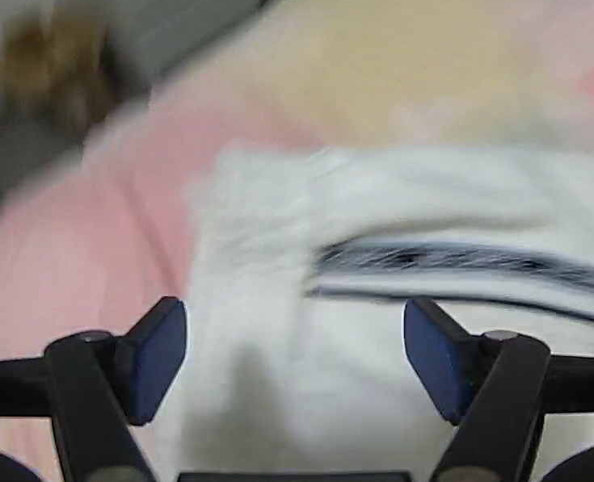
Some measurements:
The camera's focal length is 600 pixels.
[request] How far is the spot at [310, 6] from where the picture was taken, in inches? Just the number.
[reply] 21.9
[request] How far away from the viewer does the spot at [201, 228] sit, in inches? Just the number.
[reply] 16.3
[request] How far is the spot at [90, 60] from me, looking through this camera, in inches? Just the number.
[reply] 56.6
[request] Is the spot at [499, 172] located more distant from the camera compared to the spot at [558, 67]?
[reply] nope
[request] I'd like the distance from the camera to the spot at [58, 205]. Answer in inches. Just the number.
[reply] 18.3
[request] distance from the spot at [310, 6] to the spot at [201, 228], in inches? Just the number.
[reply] 10.8
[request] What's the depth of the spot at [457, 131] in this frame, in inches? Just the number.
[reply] 17.6
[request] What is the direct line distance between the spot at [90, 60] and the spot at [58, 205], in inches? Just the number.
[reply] 44.0
